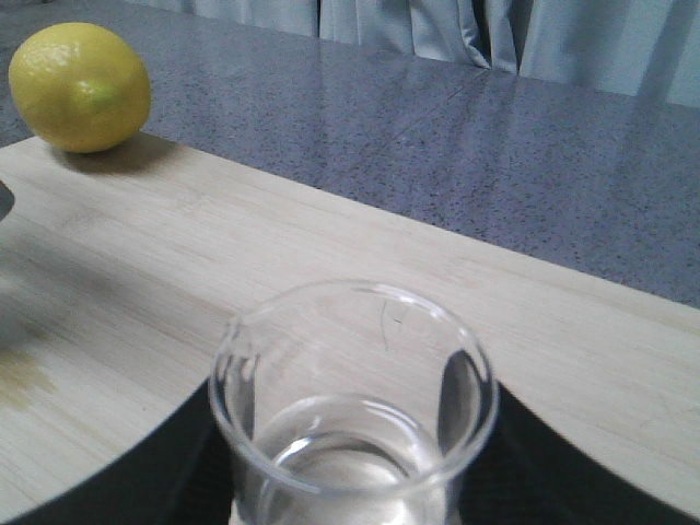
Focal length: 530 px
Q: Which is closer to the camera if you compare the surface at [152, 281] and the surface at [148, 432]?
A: The surface at [148, 432]
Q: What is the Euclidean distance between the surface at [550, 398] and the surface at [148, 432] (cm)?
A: 11.8 centimetres
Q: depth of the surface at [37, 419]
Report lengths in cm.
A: 15.1 centimetres
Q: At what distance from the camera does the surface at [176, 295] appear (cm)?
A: 20.0 centimetres
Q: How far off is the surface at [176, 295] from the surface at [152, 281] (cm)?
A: 1.4 centimetres
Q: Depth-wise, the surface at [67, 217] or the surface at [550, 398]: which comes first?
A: The surface at [550, 398]
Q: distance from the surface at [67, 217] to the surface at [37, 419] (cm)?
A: 11.7 centimetres
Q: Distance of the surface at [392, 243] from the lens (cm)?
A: 23.5 centimetres
